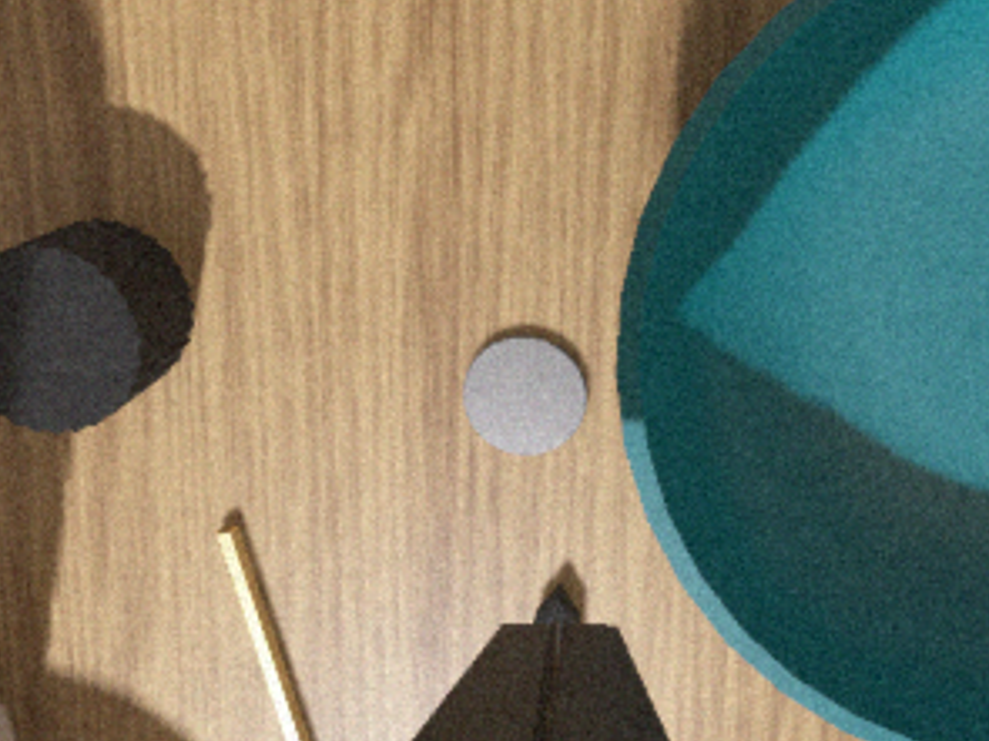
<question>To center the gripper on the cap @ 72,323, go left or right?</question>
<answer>Left.</answer>
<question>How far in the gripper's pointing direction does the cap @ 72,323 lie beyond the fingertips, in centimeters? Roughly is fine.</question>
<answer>4 centimeters.</answer>
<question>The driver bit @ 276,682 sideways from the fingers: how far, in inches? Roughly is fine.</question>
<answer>2 inches to the left.</answer>
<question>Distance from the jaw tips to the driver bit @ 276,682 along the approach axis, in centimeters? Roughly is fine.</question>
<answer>6 centimeters.</answer>
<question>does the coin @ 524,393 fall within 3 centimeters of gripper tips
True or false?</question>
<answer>False.</answer>
